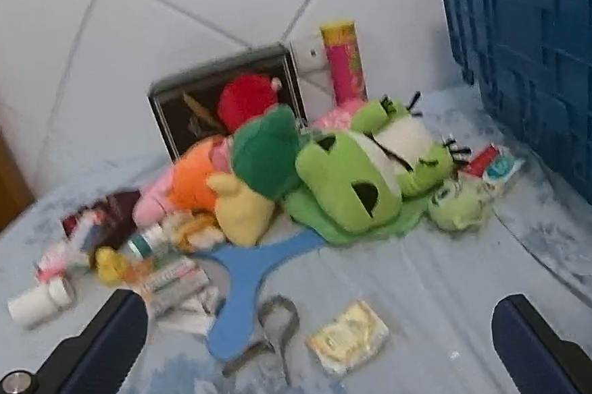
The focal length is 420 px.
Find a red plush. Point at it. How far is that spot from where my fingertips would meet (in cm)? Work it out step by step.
Where the fingertips would meet: at (313, 283), depth ≈ 13.1 cm
Red plush: at (250, 94), depth ≈ 69.6 cm
Forward = object depth − fingertip depth = 69.6 − 13.1 = 56.5 cm
Right of the fingertips ≈ -10.8 cm
Down from the fingertips ≈ -17.2 cm
Straight-line distance = √(forward² + right² + down²) = √(56.5² + (-10.8)² + (-17.2)²) = 60.0 cm
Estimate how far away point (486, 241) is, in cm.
46.5
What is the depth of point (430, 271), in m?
0.449
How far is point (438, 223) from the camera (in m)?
0.486
